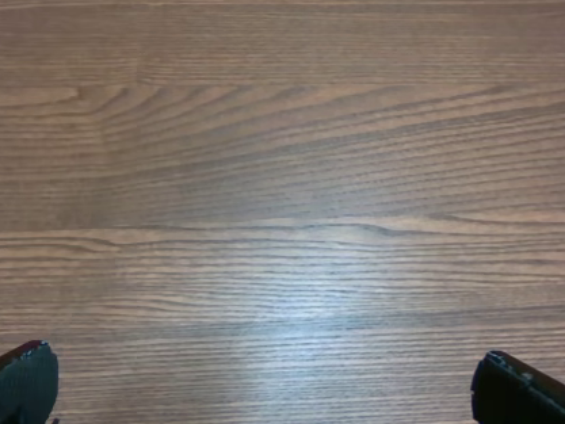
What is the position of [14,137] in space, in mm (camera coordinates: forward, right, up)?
(328, -205, 57)

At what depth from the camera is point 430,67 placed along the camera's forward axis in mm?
394

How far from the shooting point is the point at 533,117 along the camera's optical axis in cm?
38.5

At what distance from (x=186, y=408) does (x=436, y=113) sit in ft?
0.983

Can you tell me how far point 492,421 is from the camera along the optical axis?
90 millimetres

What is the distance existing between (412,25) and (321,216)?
0.700ft

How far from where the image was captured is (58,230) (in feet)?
1.003

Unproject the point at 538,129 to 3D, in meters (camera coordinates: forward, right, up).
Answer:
(0.381, 0.219, 0.071)

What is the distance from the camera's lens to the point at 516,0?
435 mm

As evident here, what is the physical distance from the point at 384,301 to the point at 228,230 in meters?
0.121

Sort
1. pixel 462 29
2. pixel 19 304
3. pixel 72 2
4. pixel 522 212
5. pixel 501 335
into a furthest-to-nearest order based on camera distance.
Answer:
1. pixel 462 29
2. pixel 72 2
3. pixel 522 212
4. pixel 501 335
5. pixel 19 304

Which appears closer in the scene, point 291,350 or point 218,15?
point 291,350

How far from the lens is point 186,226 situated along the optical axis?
1.039 feet

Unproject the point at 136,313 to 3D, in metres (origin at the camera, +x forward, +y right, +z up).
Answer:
(0.291, -0.098, -0.068)

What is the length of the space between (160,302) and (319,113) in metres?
0.194

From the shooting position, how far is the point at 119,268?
0.987 feet

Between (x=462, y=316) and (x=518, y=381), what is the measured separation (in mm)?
251

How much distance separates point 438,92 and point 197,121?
0.682 ft

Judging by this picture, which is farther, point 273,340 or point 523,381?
point 273,340

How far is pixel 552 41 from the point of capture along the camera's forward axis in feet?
1.378

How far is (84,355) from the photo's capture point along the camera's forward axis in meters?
0.279

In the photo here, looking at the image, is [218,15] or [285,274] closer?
[285,274]

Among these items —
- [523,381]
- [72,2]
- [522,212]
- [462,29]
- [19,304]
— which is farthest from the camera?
[462,29]
